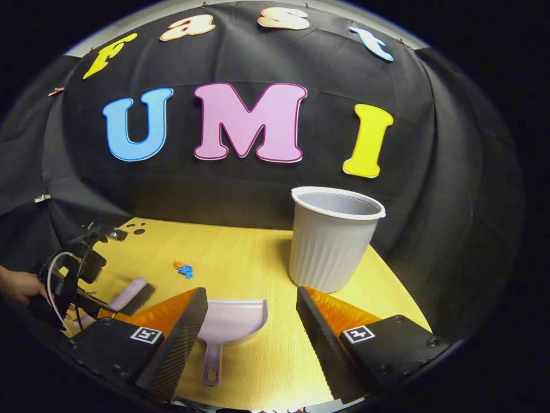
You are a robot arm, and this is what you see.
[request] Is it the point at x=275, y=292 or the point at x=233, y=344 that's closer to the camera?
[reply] point at x=233, y=344
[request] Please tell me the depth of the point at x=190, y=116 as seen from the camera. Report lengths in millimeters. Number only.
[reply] 438
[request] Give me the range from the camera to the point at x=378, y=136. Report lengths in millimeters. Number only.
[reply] 480
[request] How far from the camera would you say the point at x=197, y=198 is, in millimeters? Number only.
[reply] 571
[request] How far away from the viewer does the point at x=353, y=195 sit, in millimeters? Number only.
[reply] 454
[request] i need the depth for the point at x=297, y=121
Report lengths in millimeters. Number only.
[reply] 466
